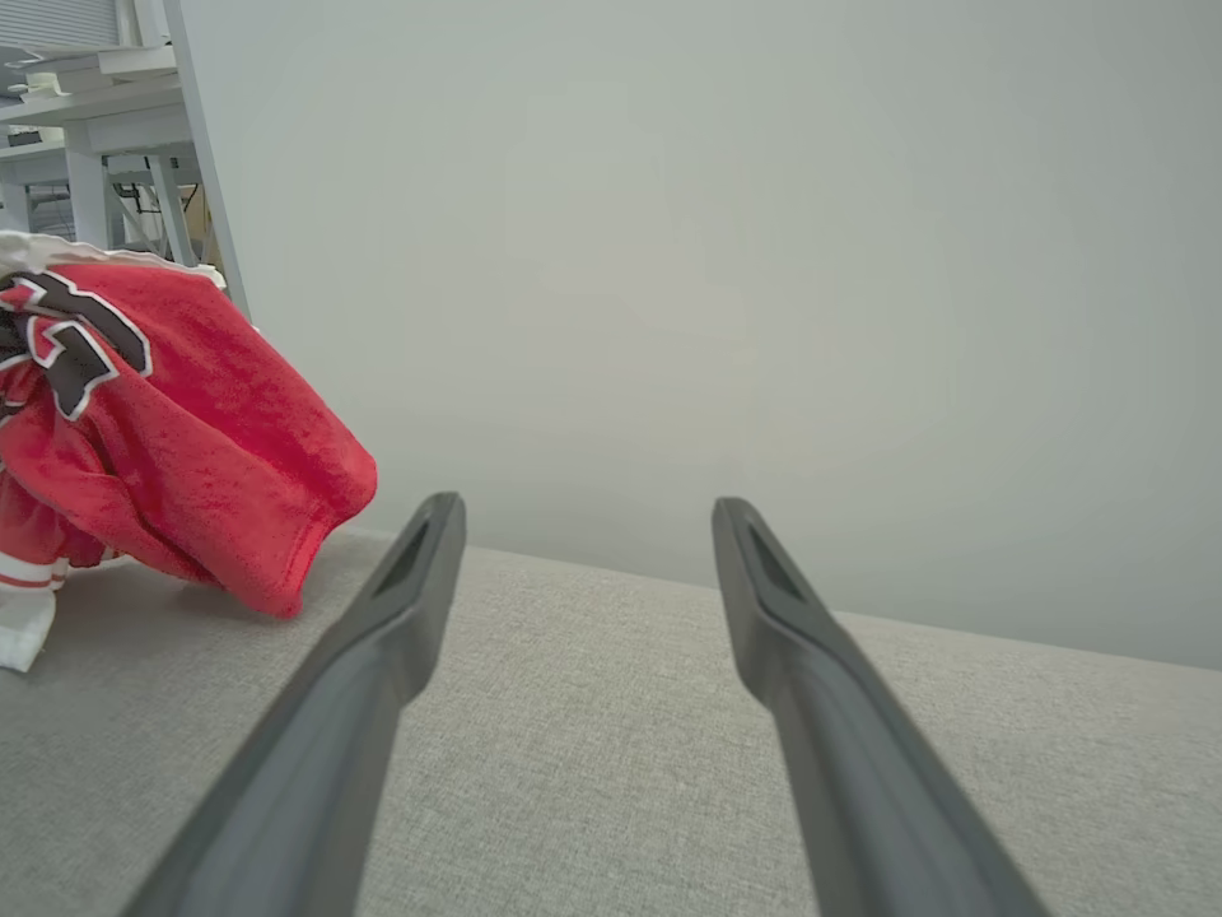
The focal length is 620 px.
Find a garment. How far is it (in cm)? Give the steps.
Location: (175, 456)
Edge pixels: (138, 559), (165, 262)
Size in the image = sqrt((165 - 138)^2 + (559 - 262)^2) = 298 px
Physical size ≈ 14.9 cm
Distance from the camera = focal length * physical size / size in the image = 620 * 14.9 / 298 = 31.0 cm
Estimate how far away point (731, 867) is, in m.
0.215
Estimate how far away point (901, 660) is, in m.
0.322
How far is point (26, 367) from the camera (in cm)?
27.6
